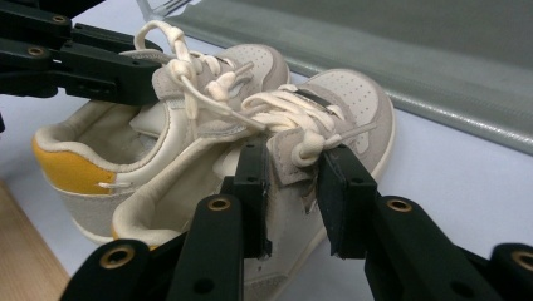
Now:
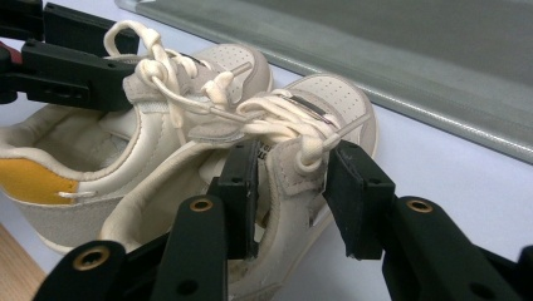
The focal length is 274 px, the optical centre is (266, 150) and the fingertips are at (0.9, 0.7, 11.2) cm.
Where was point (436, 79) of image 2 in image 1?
[475, 80]
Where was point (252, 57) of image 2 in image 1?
[270, 55]
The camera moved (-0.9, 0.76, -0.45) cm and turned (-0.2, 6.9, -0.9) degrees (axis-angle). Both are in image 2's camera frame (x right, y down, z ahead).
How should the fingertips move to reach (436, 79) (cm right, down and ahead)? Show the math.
Same point in image 1: (475, 80)
Lens distortion: small
Without the rotation = (475, 80) rotated by (0.2, -6.9, 0.9) degrees = (428, 87)
Shift in x = 428 − 436 = -8 px, too small to triangulate
Estimated depth ≈ 20.5 cm
Right of the camera ≈ 12.9 cm
Down from the camera ≈ -5.3 cm
From the fingertips = (right, down, depth) − fingertips = (12.9, -5.3, 20.5) − (0.9, 0.7, 11.2) = (12.0, -6.0, 9.3) cm
Would the fingertips close on that exact spot? no
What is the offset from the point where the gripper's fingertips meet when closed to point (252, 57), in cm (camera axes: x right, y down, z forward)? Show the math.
Same point in image 1: (270, 55)
Lens distortion: small
Without the rotation = (270, 55) rotated by (0.2, -6.9, 0.9) degrees = (238, 53)
Shift in x = 238 − 252 = -14 px
Pixels from centre = 238 − 266 = -28 px
Depth = (focal length × move right − pixels from centre × move ahead) / shift = (274 × (-0.9) − (-28) × (-0.45)) / (-14) = (-246.6 − 12.6) / (-14) = -259.2 / (-14) = 18.5 cm
Right of the camera = (x − centre x) × depth / focal length = (252 − 266) × 18.5 / 274 = -0.9 cm
Down from the camera = (y − centre y) × depth / focal length = (57 − 150) × 18.5 / 274 = -6.3 cm
From the fingertips = (right, down, depth) − fingertips = (-0.9, -6.3, 18.5) − (0.9, 0.7, 11.2) = (-1.8, -7.0, 7.3) cm
Would the fingertips close on that exact spot? no
